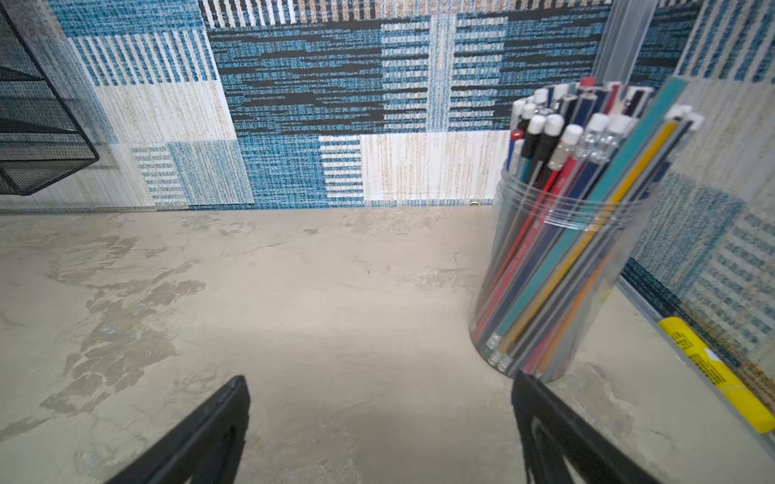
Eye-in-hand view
In this image, is the yellow tube near (676, 328) less than 20 cm from the tips of the fingers?
a) No
b) Yes
a
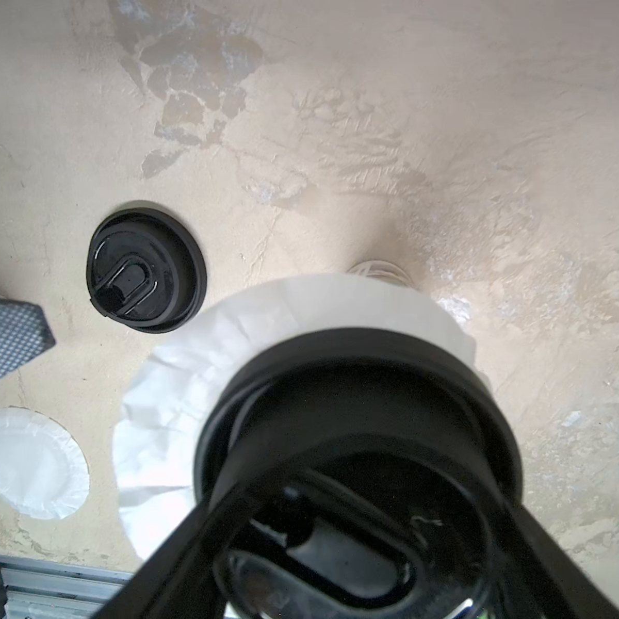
In this image, is the black lid near (145, 267) less than 10 cm from the tips of the fingers?
a) Yes
b) No
b
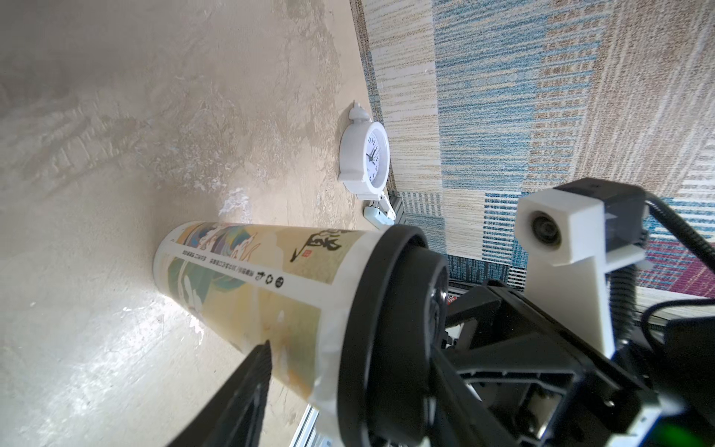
In this image, is the tall printed paper cup less than 2 cm from the tips of the fingers?
a) Yes
b) No
b
